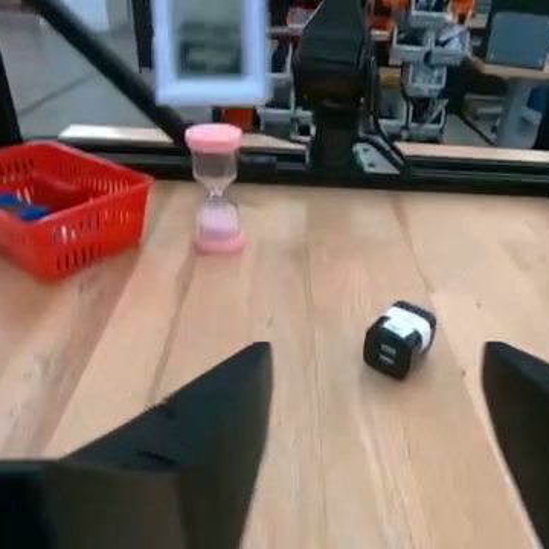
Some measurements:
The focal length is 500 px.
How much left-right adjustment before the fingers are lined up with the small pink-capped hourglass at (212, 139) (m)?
Left 0.101m
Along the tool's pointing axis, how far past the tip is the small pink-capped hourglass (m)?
Approximately 0.296m
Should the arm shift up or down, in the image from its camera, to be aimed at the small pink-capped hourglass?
Up
